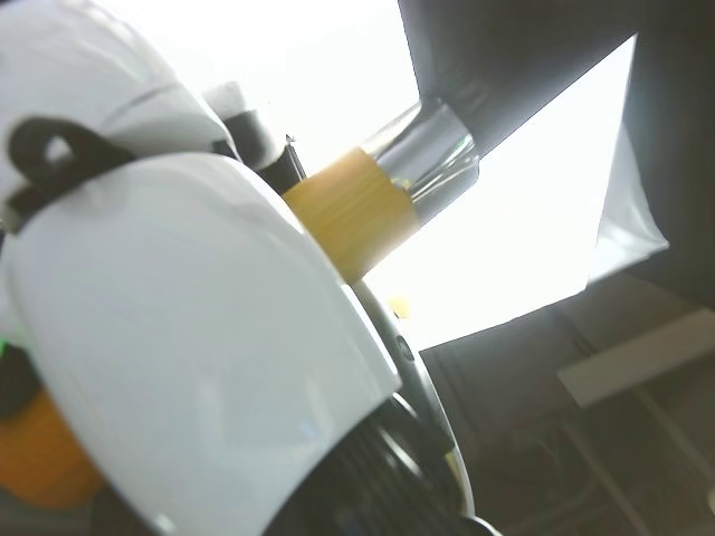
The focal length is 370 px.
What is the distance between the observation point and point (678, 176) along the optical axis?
52.2 centimetres

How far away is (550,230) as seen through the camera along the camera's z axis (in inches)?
23.56

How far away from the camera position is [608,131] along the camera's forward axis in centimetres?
48.4

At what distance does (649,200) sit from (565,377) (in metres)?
1.45

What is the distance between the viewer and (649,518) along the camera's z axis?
1.53 m

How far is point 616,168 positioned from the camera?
53.5 cm

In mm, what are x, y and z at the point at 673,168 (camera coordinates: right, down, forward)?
(434, -191, 515)

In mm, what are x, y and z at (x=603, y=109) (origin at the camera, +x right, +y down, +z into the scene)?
(298, -244, 461)

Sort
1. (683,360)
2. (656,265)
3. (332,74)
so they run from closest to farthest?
(332,74) → (656,265) → (683,360)

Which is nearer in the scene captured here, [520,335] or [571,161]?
[571,161]

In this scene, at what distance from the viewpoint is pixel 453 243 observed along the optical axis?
22.99 inches

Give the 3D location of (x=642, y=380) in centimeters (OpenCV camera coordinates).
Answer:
(127.8, 37.5, 169.6)

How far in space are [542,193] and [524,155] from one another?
79mm

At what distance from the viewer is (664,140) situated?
49.2cm

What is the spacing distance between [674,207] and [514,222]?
0.833ft

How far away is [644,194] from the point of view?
0.57 m

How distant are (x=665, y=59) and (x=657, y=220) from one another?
266 millimetres

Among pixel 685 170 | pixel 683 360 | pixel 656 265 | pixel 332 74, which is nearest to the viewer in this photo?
pixel 332 74

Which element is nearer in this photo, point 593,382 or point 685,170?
point 685,170

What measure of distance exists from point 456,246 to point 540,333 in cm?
153.7

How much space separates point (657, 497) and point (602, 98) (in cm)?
183.4

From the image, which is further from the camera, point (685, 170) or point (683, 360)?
point (683, 360)

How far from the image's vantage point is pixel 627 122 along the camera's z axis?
49.2 centimetres
